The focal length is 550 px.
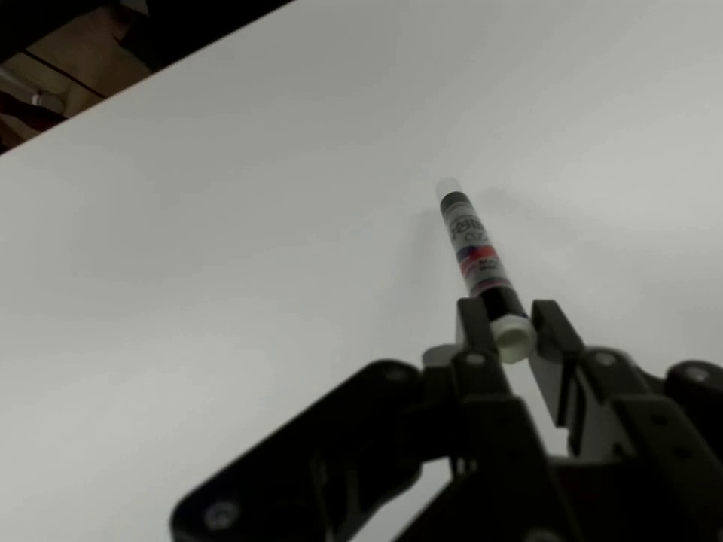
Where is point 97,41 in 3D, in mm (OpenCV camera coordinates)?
(-766, -671, 1699)

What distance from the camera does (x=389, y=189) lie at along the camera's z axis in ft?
1.05

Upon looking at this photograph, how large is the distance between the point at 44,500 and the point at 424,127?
33.7 centimetres

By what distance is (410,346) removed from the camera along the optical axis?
0.30m

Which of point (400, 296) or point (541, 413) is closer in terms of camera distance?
point (541, 413)

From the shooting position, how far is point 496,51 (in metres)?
0.31

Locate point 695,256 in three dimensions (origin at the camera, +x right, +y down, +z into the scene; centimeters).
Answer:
(16.0, -0.7, 25.2)

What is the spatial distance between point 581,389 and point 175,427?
28.7 centimetres

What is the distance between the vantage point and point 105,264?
15.49 inches

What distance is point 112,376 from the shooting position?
37.3 centimetres

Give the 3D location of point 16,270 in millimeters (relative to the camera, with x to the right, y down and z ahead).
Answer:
(-247, 0, 424)

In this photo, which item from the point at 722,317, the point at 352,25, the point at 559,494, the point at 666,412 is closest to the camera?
the point at 559,494

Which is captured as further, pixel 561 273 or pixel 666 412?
pixel 561 273

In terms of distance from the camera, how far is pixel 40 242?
42.1 cm

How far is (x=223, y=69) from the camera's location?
0.39m

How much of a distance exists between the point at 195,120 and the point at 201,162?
0.107 ft

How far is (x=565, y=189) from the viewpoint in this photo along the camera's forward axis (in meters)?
0.28

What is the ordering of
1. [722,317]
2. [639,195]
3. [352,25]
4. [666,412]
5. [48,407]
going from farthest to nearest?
1. [48,407]
2. [352,25]
3. [639,195]
4. [722,317]
5. [666,412]

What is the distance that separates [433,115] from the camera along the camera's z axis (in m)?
0.32

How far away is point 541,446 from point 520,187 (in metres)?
0.22

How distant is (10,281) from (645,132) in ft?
1.42

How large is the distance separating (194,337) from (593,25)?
0.30 meters

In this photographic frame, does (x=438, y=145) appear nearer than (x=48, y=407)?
Yes
